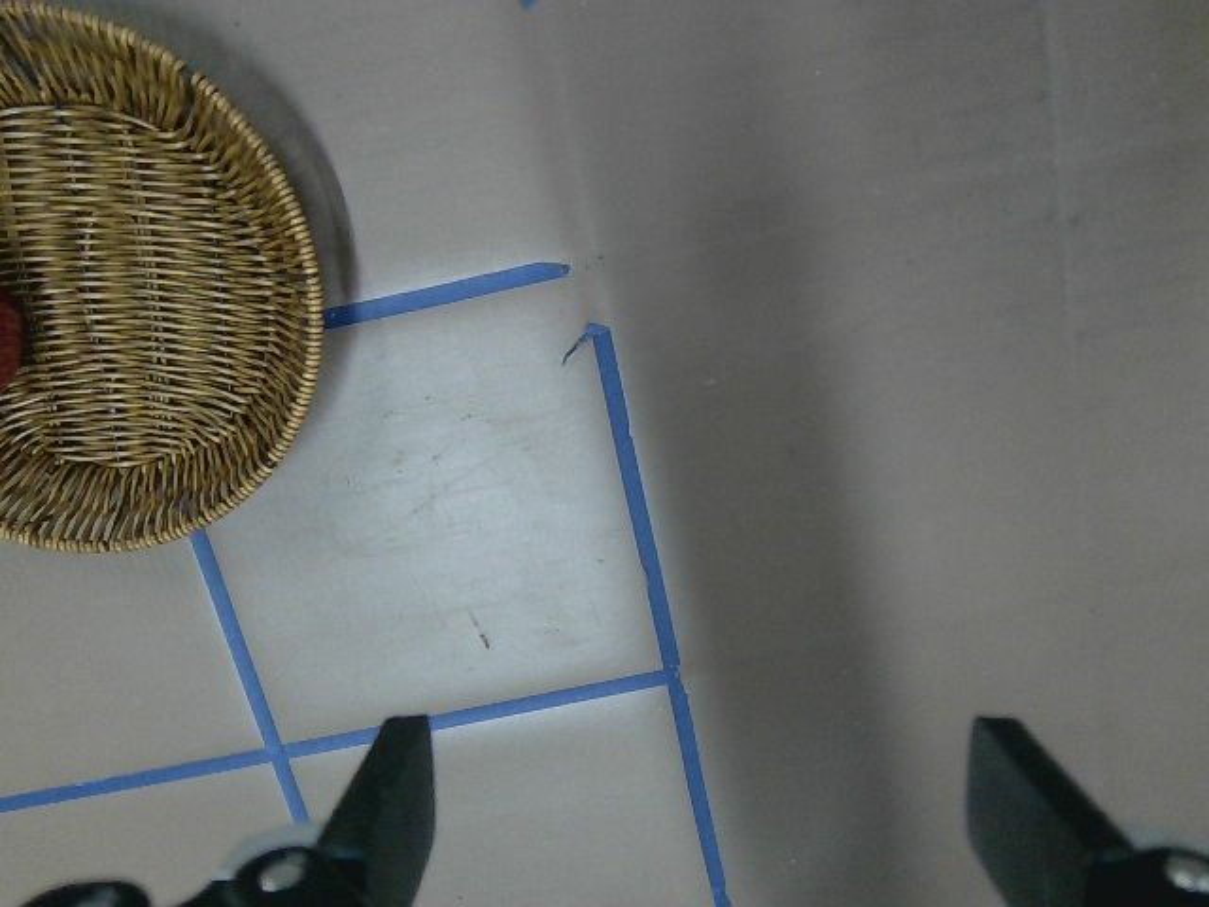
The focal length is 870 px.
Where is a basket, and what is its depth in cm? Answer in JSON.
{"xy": [161, 265], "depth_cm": 42.4}
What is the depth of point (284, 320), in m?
0.422
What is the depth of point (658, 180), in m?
0.423
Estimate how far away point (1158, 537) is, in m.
0.477
